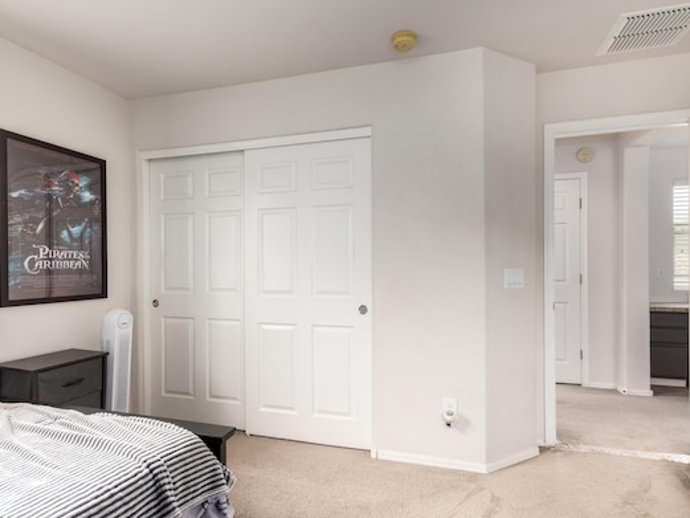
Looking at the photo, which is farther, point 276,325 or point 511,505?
point 276,325

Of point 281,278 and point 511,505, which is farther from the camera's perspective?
point 281,278

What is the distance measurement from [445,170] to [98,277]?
248 centimetres

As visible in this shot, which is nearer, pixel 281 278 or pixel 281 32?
pixel 281 32

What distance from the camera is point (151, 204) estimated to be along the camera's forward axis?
11.3 ft

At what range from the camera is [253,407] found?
3178mm

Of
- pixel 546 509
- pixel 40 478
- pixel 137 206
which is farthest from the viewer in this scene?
pixel 137 206

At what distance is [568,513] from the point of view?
7.08 ft

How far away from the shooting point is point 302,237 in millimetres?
3059

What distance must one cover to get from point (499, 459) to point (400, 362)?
0.81m

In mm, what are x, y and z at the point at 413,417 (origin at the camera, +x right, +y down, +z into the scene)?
(426, 988, 2741)

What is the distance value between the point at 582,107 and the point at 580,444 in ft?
7.34

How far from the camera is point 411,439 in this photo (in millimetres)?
2741

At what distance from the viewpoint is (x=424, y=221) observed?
9.02ft

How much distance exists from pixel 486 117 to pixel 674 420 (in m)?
2.81

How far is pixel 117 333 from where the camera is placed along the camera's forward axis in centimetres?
289

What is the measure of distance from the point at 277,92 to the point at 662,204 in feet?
14.2

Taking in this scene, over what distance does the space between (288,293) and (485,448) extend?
159 cm

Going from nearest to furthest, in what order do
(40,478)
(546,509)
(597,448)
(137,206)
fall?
(40,478) < (546,509) < (597,448) < (137,206)

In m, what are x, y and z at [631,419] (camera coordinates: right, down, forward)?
(2.23, 1.25, 3.47)

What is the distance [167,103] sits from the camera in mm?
3365

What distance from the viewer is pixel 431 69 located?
275 cm

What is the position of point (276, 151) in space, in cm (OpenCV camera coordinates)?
(-49, -75, 312)
